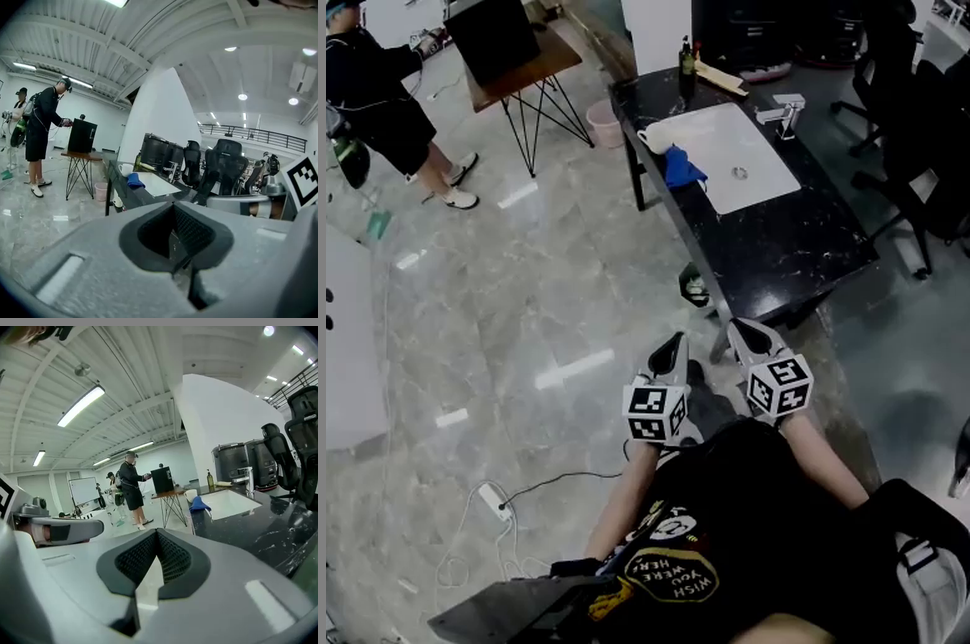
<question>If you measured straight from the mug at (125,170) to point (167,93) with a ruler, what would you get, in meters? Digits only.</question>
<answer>2.58</answer>
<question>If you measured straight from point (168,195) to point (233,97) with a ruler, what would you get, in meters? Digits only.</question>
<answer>6.74</answer>
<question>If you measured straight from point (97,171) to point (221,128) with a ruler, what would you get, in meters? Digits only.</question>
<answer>7.73</answer>
